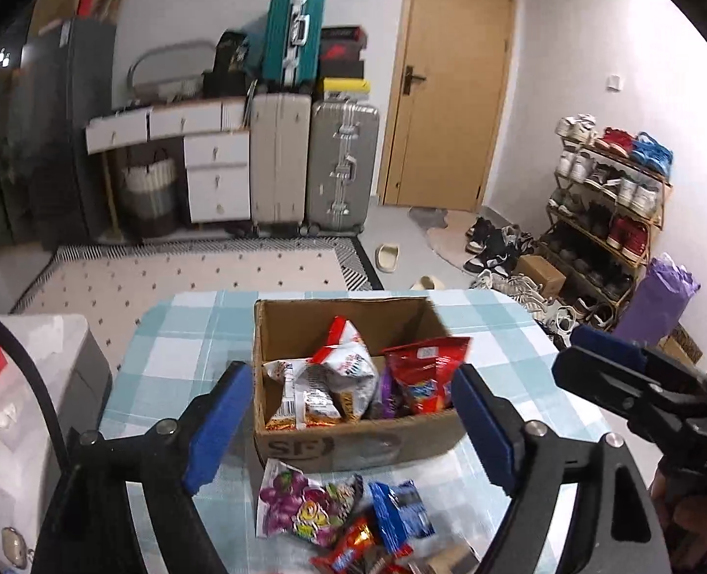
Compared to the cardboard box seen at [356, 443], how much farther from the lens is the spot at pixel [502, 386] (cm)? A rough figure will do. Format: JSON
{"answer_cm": 17}
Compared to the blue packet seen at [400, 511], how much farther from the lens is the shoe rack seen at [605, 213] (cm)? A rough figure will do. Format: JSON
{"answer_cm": 120}
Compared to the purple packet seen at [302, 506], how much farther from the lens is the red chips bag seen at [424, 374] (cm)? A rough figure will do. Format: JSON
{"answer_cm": 8}
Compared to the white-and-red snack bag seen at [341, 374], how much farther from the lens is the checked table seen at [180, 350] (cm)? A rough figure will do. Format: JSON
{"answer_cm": 10}
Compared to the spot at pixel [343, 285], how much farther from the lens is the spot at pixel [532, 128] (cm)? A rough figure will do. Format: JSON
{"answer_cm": 58}
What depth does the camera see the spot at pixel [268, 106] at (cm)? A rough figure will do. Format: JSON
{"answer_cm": 151}
